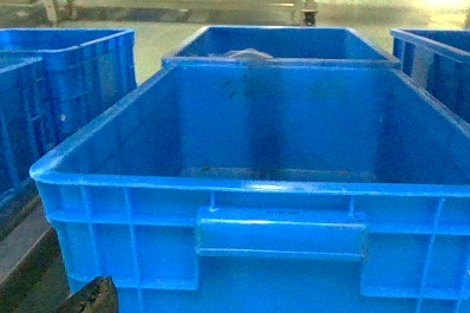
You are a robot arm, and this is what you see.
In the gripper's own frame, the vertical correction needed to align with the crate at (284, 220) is 8.5 centimeters down.
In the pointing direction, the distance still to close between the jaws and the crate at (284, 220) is 15.6 centimeters.
